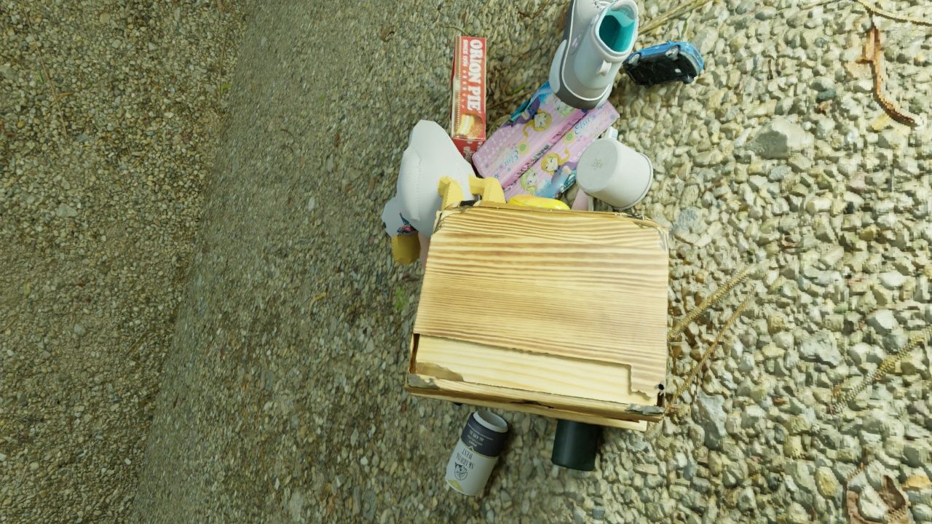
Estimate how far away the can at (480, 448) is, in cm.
100.2
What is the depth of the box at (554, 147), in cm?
104.0
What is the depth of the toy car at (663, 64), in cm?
90.2
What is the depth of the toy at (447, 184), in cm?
110.9
